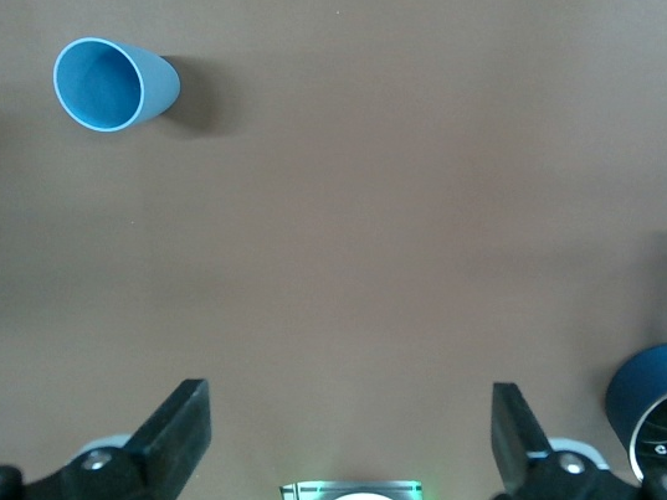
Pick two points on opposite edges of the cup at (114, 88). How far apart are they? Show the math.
Physical size ≈ 8.1 cm
Endpoints: (104, 131), (125, 44)
Size in pixels = √((125 - 104)² + (131 - 44)²) = 89 px
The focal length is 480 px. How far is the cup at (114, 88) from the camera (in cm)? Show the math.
Distance from the camera = focal length × physical size / size in pixels = 480 × 8.1 / 89 = 43.7 cm
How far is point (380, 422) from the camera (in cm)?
63.8
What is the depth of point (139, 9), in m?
0.493
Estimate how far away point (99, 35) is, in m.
0.501
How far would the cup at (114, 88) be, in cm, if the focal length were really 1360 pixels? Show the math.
Distance from the camera = focal length × physical size / size in pixels = 1360 × 8.1 / 89 = 123.8 cm
